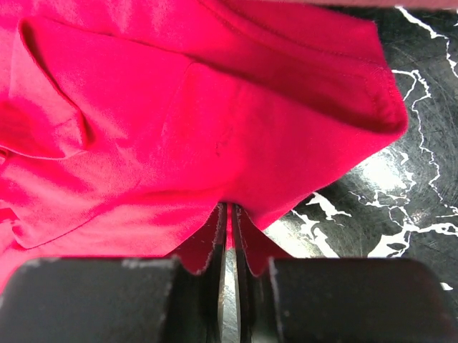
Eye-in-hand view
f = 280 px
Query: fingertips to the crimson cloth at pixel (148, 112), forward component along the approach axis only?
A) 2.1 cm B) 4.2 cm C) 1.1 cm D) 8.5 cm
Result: B) 4.2 cm
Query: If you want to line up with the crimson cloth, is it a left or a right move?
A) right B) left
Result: B) left
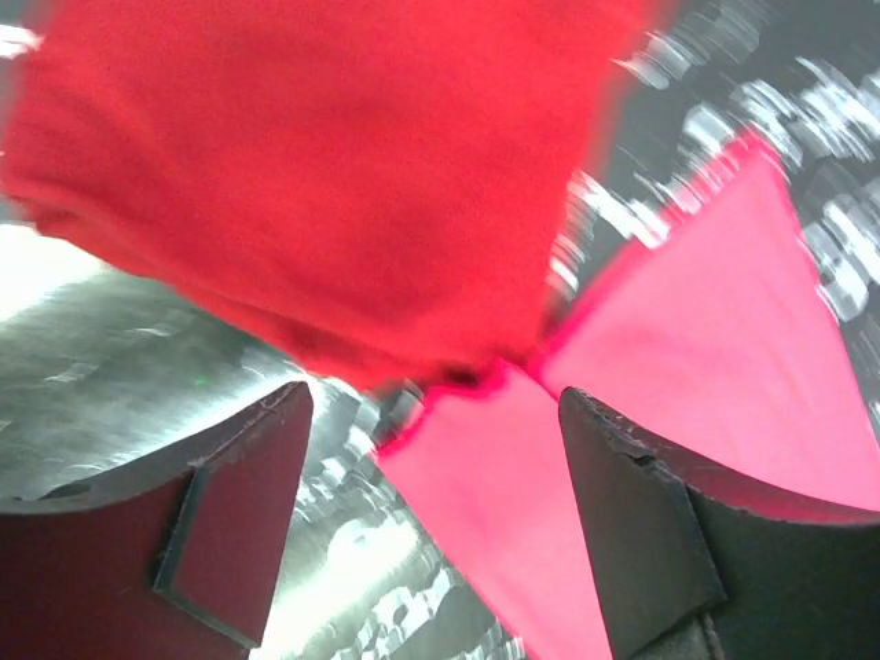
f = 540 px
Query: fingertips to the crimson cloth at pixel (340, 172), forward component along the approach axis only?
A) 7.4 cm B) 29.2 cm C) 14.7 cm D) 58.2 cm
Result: C) 14.7 cm
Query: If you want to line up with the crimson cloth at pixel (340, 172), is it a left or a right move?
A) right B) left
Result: B) left
